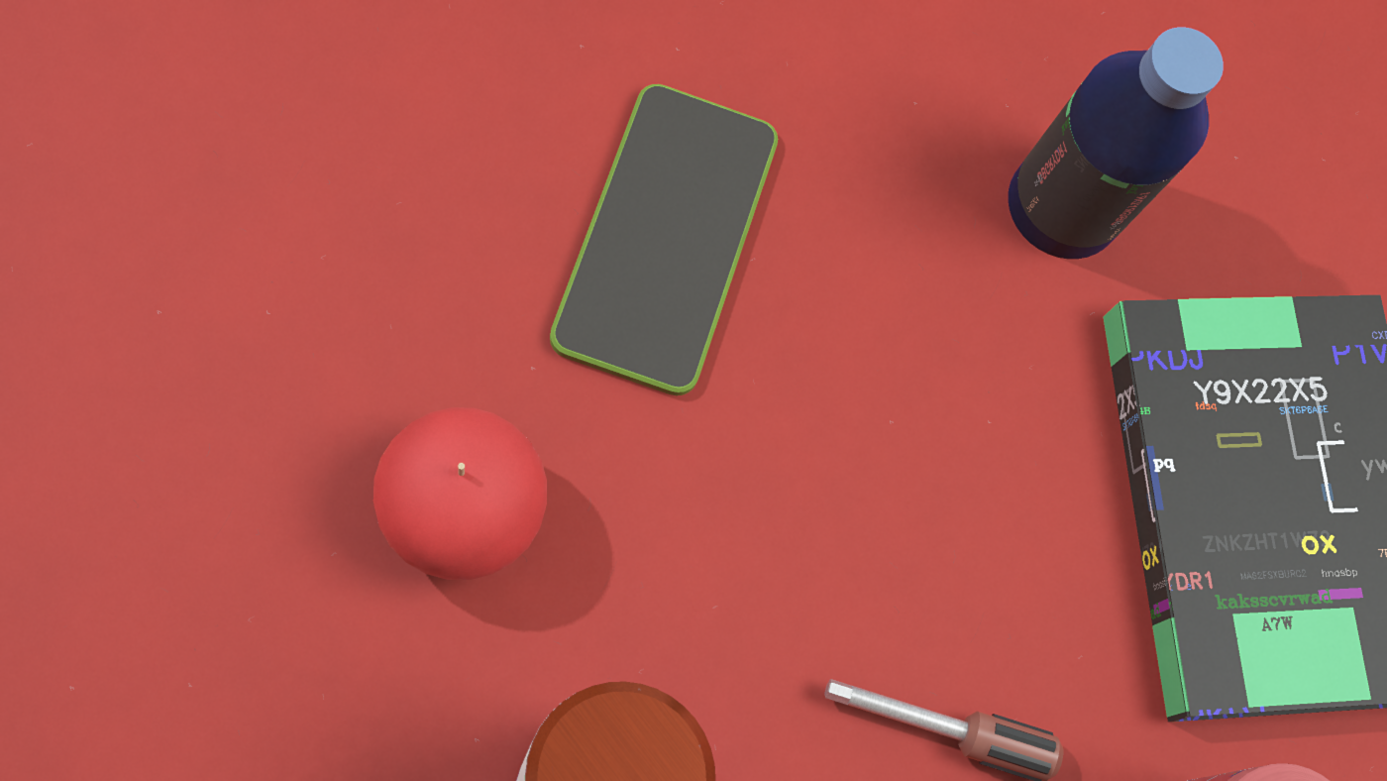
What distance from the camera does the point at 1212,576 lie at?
0.72 m

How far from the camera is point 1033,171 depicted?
2.475 ft

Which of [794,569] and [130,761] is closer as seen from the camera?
[130,761]

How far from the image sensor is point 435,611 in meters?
0.69

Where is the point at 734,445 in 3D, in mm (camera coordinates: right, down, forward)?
(18, 24, 733)

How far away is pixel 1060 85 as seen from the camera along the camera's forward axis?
81.3cm

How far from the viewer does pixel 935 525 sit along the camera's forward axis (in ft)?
2.41

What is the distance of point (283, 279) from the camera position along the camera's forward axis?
2.386 ft

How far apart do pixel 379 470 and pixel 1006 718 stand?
0.926 ft

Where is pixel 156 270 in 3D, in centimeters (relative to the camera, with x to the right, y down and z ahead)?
(-23.6, -5.3, 72.1)

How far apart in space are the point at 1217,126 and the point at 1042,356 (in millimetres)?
160

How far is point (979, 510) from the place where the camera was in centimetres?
73.9

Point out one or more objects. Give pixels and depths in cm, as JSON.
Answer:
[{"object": "phone", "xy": [665, 240], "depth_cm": 75.0}, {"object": "bottle", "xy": [1116, 145], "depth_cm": 68.9}]

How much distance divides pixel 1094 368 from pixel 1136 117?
0.14 meters

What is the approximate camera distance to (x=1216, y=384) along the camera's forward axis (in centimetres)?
75.1

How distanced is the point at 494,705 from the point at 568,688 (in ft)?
0.10

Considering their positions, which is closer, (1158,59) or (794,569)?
(1158,59)

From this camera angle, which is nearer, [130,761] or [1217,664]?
[130,761]
